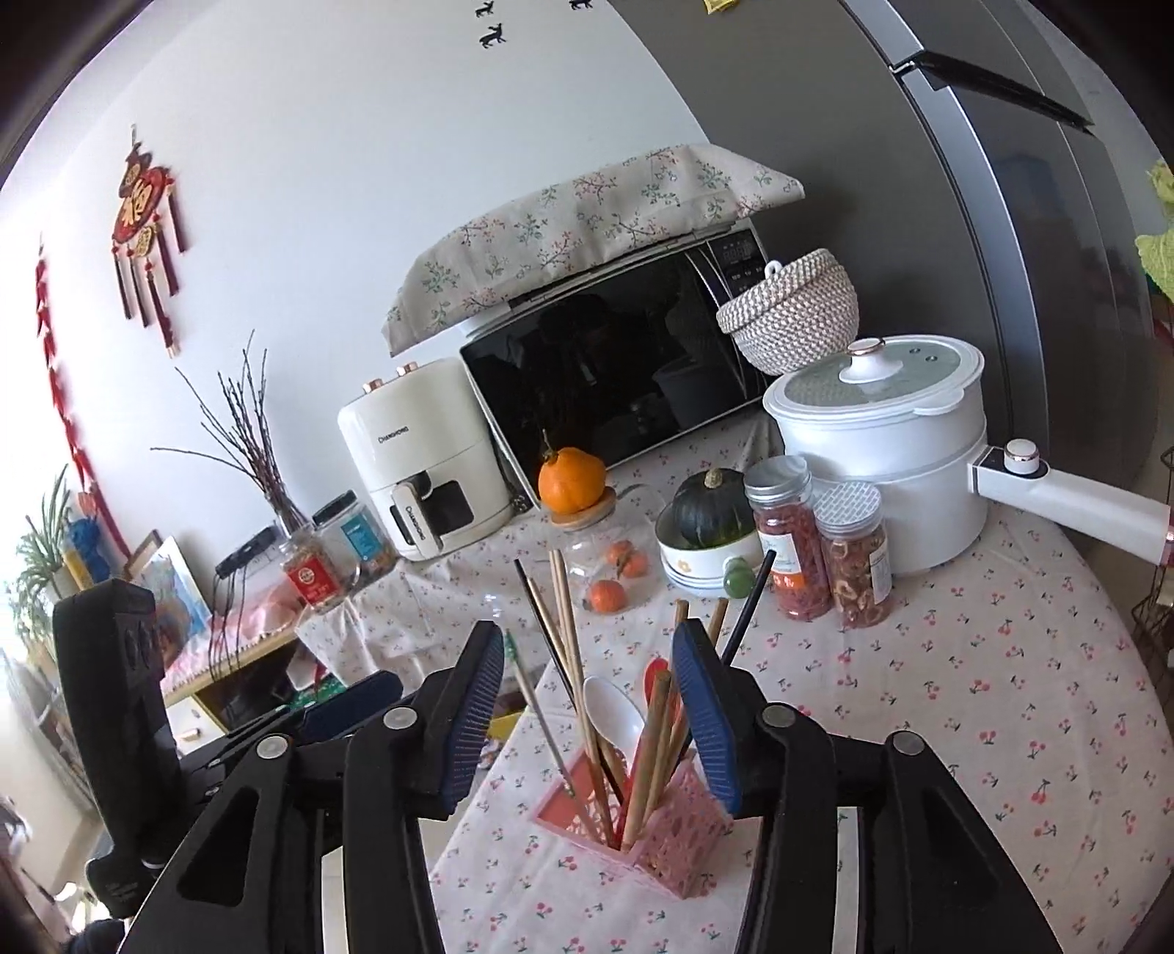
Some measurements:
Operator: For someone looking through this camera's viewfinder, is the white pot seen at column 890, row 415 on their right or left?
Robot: Right.
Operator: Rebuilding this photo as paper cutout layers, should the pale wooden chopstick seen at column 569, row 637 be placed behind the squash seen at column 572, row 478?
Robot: No.
